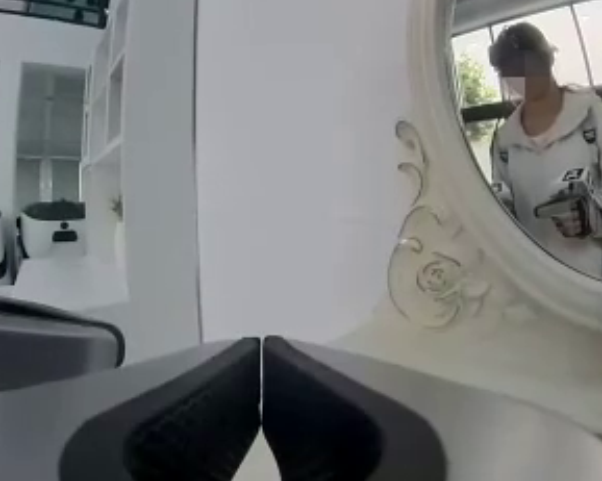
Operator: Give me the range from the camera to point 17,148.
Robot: Approximately 59.4 in.
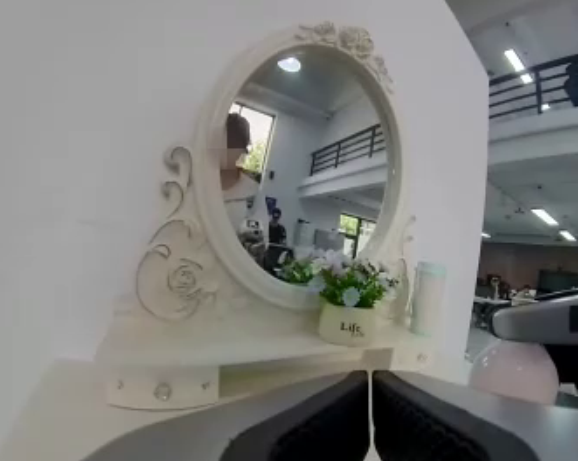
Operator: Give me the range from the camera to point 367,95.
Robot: Approximately 25.1 in.
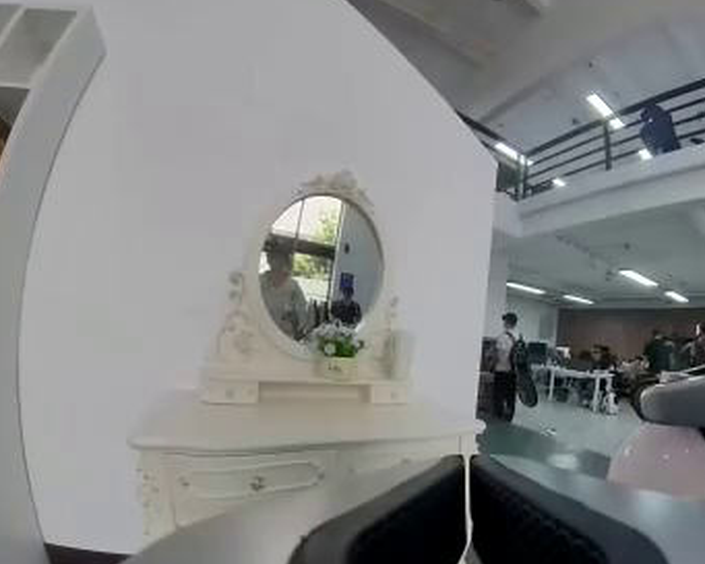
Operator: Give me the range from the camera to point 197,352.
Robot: Approximately 25.6 in.
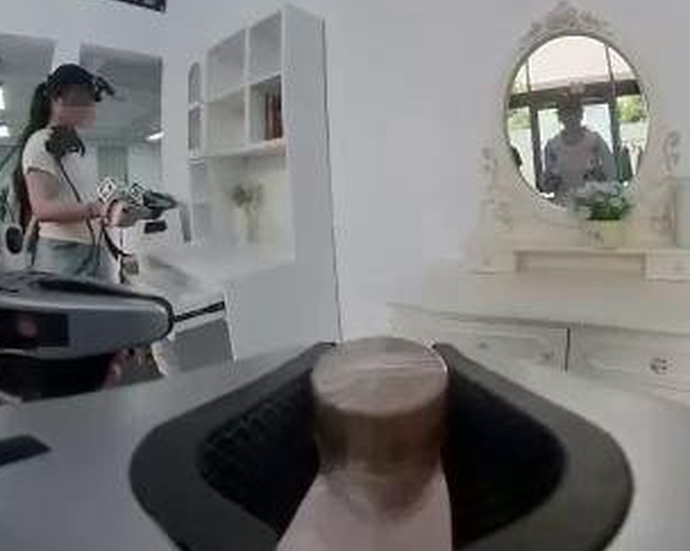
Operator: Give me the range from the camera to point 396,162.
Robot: Approximately 11.9 in.
